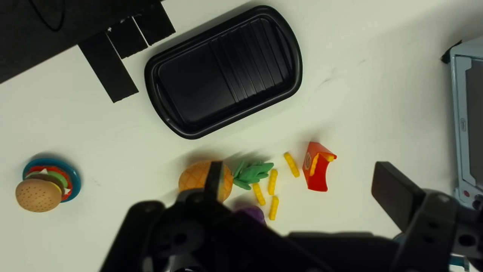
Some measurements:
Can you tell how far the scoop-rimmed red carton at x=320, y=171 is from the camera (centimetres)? about 50.7 centimetres
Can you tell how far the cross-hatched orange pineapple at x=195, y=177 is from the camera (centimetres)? about 47.9 centimetres
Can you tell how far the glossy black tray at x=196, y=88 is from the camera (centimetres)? about 47.9 centimetres
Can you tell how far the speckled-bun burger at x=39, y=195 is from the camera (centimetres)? about 47.3 centimetres
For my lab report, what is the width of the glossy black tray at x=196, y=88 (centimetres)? about 15.6 centimetres
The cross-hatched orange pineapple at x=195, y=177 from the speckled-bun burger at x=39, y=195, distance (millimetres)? about 267 millimetres
